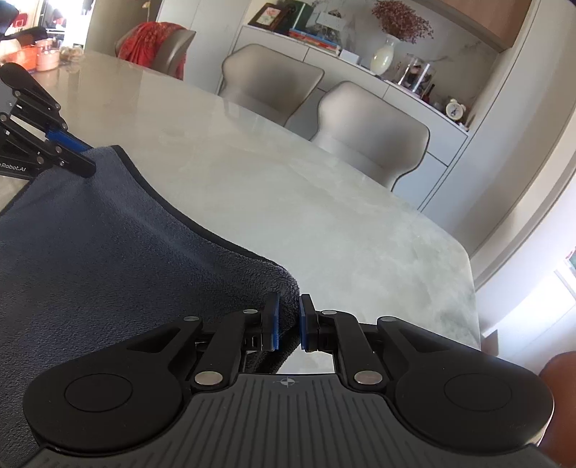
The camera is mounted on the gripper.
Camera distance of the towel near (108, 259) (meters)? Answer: about 0.149 meters
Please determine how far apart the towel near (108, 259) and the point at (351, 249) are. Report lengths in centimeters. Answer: about 26.1 centimeters
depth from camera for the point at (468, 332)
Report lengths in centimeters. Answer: about 29.3 centimeters
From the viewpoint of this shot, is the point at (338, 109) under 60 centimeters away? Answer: no
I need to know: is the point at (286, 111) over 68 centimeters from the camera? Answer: yes
